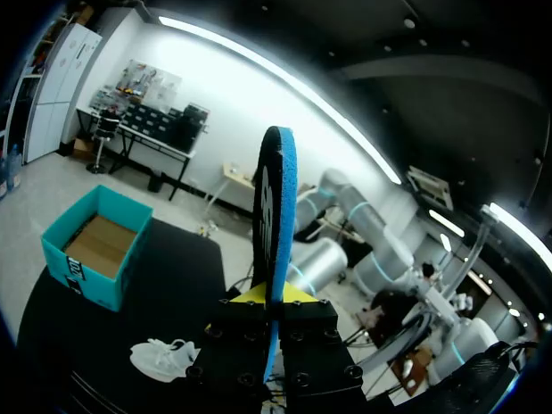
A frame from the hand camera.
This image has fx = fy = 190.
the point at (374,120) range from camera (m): 3.06
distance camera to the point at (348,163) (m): 3.73
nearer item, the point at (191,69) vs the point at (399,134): point at (191,69)
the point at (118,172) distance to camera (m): 2.14
